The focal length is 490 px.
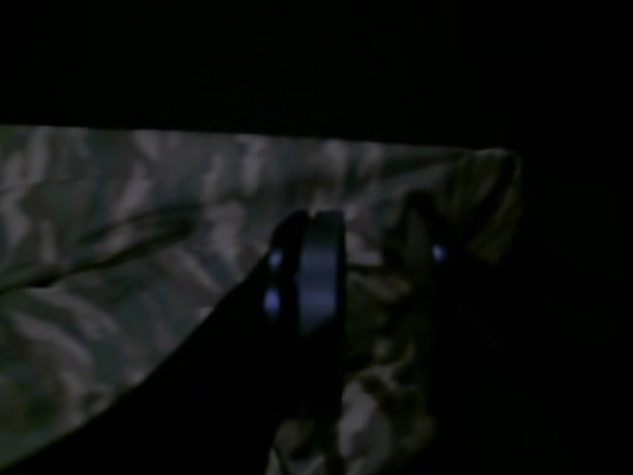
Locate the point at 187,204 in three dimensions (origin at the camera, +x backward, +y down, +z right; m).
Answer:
(-0.304, -0.019, -0.076)

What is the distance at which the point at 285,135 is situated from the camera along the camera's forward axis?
338 mm

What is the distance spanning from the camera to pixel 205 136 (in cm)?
32.8

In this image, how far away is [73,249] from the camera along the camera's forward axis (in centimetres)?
27.8

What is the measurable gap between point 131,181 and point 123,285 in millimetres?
70

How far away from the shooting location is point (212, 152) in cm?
31.9

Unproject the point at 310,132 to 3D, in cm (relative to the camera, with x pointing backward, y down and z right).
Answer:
(-33.8, -7.2, -0.3)

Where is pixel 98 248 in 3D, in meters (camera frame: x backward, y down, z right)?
(-0.279, 0.007, -0.117)

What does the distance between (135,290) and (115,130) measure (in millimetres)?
119

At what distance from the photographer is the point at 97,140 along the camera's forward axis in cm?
33.0

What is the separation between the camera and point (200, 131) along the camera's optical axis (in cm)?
33.9

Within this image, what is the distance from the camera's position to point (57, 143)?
1.079ft

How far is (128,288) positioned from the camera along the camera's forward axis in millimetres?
281

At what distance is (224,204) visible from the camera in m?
0.30
